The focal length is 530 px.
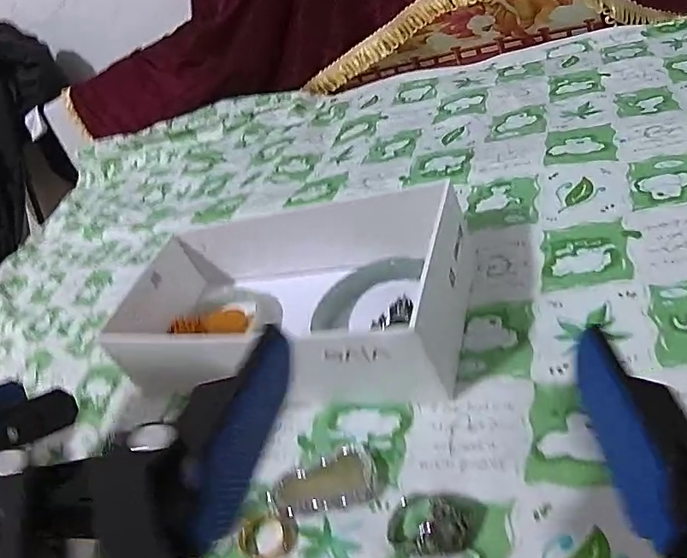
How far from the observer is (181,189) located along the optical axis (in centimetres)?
51.4

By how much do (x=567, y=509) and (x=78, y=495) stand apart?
140 mm

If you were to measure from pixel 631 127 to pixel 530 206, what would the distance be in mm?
92

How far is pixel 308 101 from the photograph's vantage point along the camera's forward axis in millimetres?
546

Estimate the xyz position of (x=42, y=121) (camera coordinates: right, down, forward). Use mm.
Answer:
(-666, -304, 967)

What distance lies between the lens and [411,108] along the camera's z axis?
42.9cm

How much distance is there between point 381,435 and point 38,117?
1.086 m

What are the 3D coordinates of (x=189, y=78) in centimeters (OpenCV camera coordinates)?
(-18.4, -22.2, 55.7)

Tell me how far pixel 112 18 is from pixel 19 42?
0.229m

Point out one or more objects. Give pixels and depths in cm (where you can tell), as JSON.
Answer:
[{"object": "dark-stoned silver ring", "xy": [437, 525]}, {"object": "silver pendant", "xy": [328, 486], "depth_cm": 19.4}, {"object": "gold ring", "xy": [268, 539]}]

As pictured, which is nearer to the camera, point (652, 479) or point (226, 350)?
point (652, 479)

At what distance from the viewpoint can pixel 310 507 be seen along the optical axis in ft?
0.630

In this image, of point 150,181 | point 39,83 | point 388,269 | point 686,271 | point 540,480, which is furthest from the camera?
point 39,83

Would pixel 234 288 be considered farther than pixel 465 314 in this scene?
Yes

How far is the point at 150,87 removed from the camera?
0.586 meters

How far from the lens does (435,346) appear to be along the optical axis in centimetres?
19.5

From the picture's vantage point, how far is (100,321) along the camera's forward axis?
1.195 ft

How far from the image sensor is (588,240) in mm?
231
